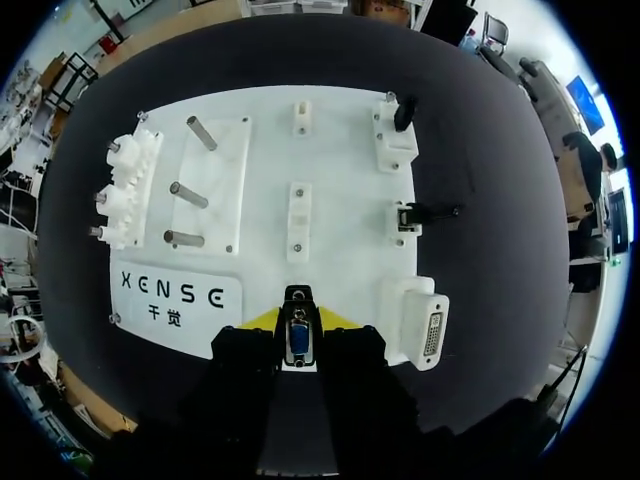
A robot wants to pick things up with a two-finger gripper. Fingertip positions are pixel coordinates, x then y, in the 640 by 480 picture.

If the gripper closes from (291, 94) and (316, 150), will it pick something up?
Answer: Yes

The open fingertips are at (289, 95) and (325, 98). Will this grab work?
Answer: No

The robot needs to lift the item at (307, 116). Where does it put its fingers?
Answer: [[282, 117], [324, 122]]

